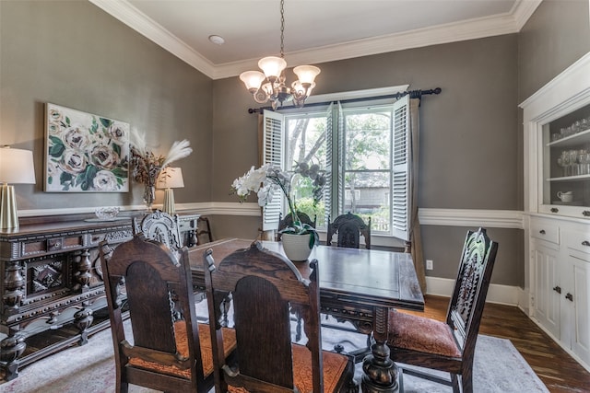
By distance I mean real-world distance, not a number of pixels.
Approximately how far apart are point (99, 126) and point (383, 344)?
3.10 m

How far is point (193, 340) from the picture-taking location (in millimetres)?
1117

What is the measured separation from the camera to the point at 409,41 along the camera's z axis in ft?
11.3

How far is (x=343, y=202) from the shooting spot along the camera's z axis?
3.79 metres

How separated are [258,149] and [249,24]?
157 centimetres

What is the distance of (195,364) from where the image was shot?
112cm

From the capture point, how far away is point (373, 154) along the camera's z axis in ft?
12.3

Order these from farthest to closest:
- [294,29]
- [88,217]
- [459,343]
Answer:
1. [294,29]
2. [88,217]
3. [459,343]

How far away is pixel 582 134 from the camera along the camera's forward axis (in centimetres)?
214

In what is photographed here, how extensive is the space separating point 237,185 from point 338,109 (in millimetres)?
2472

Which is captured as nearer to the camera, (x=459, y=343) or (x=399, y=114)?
(x=459, y=343)

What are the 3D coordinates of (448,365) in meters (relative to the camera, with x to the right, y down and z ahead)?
(0.73, 0.81, 1.33)

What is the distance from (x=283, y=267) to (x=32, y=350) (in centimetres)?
240

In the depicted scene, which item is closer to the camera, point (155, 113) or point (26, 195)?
point (26, 195)

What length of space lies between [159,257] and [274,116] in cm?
328

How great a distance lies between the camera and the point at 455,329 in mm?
1646

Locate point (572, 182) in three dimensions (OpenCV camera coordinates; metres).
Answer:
(2.35, -0.12, 2.38)

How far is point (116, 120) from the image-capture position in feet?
9.76

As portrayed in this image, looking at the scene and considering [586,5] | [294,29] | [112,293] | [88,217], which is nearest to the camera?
[112,293]

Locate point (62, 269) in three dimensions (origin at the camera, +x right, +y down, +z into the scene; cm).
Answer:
(-178, 56, 214)

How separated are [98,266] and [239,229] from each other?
2.14 m

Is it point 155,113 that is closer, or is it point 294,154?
point 155,113

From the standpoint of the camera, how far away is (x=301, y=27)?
331 centimetres
